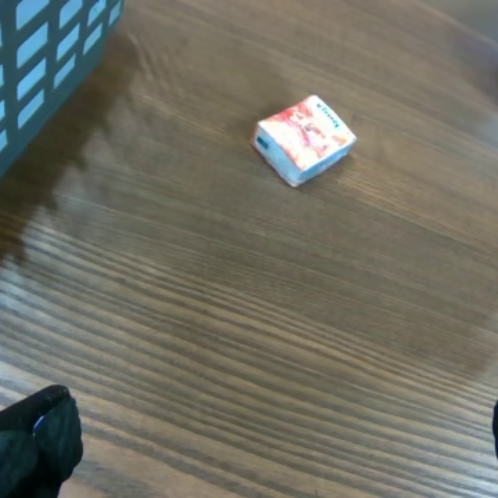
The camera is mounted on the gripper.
Query: Quick one: fingertip distance to the package located at (303,139) in inches?
Result: The gap is 11.2 inches.
